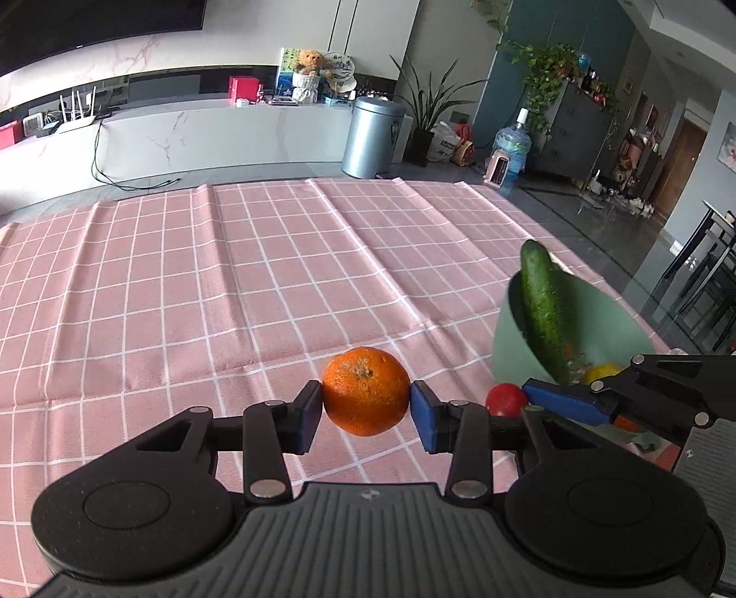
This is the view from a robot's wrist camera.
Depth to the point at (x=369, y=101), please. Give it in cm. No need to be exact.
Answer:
145 centimetres
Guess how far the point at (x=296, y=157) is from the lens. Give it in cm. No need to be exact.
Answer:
163 centimetres
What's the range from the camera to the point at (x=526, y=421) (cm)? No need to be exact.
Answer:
9 centimetres
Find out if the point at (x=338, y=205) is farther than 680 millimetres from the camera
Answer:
no
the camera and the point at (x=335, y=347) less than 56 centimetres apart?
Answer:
yes
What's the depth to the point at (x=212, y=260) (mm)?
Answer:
336 millimetres
